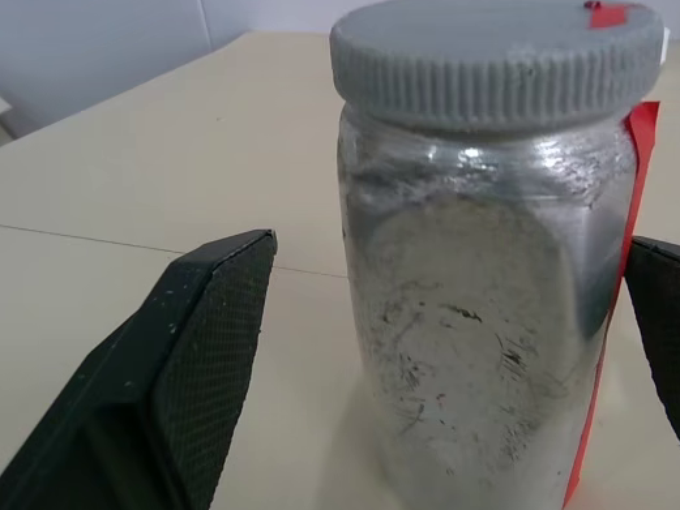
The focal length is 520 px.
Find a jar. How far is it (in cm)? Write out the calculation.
Pixel: (487, 333)
Edge pixels: (346, 260), (625, 260)
Size in pixels = 625 - 346 = 279 px
Real size ≈ 4.7 cm
Depth = focal length · real size / size in pixels = 520 · 4.7 / 279 = 8.8 cm
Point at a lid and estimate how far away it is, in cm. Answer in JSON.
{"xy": [496, 51], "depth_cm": 5.9}
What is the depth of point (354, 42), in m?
0.068
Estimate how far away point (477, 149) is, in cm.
6.5
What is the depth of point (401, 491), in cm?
12.7
